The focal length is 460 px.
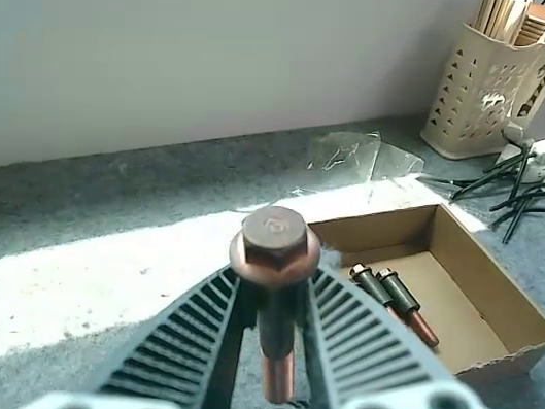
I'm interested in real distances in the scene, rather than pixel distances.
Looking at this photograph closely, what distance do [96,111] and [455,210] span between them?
405mm

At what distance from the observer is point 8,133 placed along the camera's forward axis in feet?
1.497

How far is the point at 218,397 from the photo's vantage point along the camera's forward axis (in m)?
0.093

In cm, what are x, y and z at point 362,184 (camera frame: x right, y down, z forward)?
(10.4, -2.3, 53.5)

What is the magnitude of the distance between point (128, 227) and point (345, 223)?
0.652ft

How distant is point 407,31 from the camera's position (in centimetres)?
58.9

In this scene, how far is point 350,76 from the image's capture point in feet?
1.958

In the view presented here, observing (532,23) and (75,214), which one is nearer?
(75,214)

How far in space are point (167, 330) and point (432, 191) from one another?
0.498 meters

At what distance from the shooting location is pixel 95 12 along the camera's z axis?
0.420 m

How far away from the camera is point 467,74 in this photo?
1.807ft

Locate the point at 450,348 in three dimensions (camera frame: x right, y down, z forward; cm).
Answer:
(14.4, 11.7, 37.6)

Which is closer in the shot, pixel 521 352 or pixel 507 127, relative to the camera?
pixel 521 352

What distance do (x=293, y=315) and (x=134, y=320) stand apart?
0.269 m

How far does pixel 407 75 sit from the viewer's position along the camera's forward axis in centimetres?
64.1

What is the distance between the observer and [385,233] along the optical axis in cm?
44.3

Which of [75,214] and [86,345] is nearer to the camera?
[86,345]
